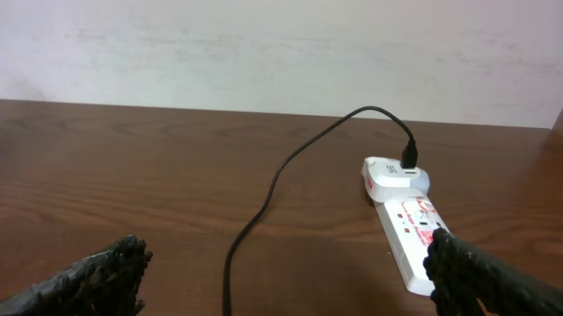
Prompt: Does reaching the white adapter seen at (398, 185) mean moving the hand left or right?
Response: Right.

Prompt: From the camera, how far is the white adapter seen at (398, 185)? Measure in cm. Round it.
Response: It's about 33cm away.

